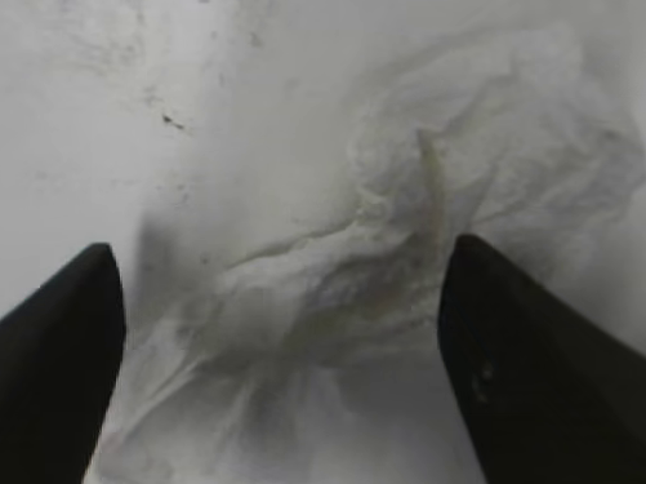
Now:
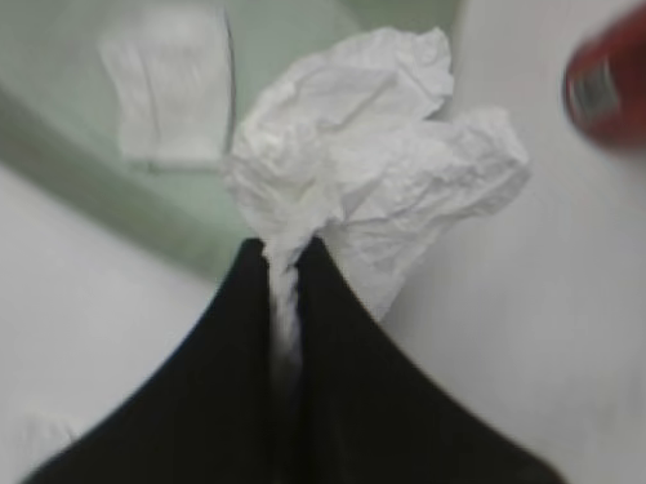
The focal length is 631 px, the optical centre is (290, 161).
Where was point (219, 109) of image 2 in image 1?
out of view
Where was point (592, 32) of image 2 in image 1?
out of view
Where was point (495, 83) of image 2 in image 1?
out of view
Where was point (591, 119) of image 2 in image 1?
out of view
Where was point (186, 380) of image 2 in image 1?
on the gripper
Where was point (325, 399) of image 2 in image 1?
on the gripper
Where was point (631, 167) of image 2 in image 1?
out of view
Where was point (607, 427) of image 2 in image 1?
[628, 9]
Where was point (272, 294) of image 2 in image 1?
on the gripper
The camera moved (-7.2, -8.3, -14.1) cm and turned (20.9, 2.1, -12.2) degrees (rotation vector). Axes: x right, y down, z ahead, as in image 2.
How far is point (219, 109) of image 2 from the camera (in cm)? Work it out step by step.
In image 1: out of view, so can't triangulate
Depth by eye ≈ 27.1 cm
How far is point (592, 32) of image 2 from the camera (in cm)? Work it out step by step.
In image 1: out of view, so can't triangulate
Depth by eye ≈ 29.0 cm
